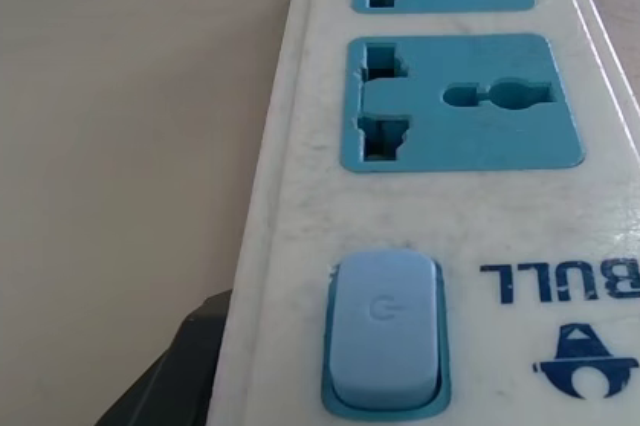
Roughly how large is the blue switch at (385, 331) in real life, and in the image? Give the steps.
Real size: about 1.9 cm
Opposite edges: (385, 249), (385, 420)
Size in pixels = 420 - 249 = 171 px
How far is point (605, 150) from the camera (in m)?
0.08
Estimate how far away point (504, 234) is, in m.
0.07
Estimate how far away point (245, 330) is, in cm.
6.6
